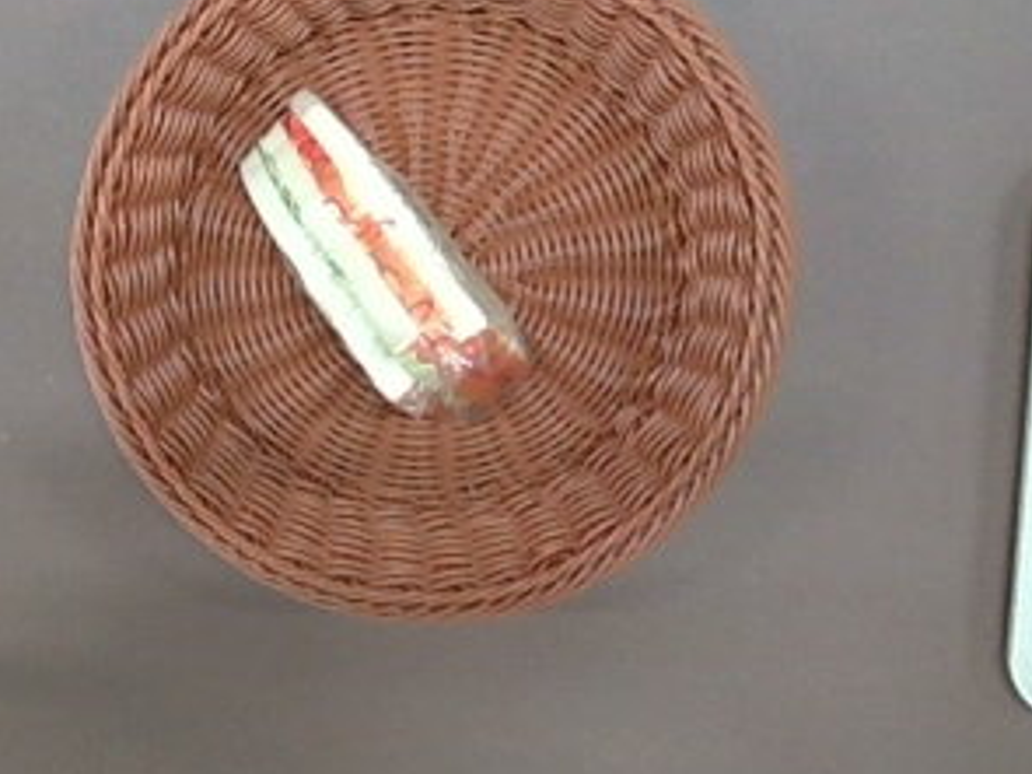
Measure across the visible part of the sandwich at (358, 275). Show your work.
Actual size ≈ 5.4 cm
Endpoints: (318, 310), (428, 218)
Apparent size = √((428 − 318)² + (310 − 218)²) = 143 px
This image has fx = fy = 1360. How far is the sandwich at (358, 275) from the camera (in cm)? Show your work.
Depth = focal length × actual size / apparent size = 1360 × 5.4 / 143 = 51.4 cm
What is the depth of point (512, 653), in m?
0.64
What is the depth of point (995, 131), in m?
0.58
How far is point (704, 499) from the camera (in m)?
0.56
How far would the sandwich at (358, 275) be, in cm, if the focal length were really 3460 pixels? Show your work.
Depth = focal length × actual size / apparent size = 3460 × 5.4 / 143 = 130.7 cm
